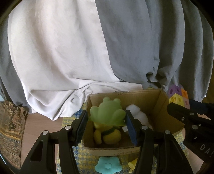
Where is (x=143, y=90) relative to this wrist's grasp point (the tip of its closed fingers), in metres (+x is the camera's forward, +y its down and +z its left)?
(0.092, -0.035, -0.106)

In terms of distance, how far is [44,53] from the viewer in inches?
7.72

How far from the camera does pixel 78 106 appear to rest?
361 mm

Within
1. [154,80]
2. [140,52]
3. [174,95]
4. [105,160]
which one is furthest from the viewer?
[154,80]

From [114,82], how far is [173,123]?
32.2 cm

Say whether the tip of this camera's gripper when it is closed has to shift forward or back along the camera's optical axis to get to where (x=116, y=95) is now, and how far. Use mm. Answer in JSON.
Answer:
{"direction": "forward", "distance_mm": 93}

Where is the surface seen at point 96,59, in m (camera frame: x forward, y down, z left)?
(0.312, -0.125, 0.041)

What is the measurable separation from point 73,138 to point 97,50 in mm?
320

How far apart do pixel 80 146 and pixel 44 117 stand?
0.273 m

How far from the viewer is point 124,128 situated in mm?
224

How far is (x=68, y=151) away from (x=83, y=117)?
5.4 cm

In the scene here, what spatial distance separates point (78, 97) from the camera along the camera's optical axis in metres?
0.378

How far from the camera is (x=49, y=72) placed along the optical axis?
0.227m

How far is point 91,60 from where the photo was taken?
0.289 meters

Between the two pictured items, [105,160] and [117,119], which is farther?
[105,160]

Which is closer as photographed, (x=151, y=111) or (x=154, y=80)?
(x=151, y=111)

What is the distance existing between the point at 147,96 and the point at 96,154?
0.699ft

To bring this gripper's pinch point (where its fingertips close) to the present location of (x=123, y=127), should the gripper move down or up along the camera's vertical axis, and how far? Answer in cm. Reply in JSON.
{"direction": "down", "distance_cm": 7.6}

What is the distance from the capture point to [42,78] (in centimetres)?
21.1

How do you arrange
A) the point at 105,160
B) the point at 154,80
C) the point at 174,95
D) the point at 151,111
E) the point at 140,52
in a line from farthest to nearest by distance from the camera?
1. the point at 154,80
2. the point at 151,111
3. the point at 140,52
4. the point at 105,160
5. the point at 174,95

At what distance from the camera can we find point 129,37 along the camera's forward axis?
227 mm

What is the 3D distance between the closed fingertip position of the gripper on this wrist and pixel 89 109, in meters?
0.087

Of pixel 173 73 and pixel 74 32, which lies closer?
pixel 74 32

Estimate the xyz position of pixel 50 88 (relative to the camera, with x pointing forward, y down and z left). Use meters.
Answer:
(0.255, -0.007, 0.208)

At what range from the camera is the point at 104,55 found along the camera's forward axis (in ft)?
1.085

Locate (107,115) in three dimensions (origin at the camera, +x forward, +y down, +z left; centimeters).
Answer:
(9.7, 3.0, -0.1)

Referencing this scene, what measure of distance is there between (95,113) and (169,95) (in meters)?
0.123
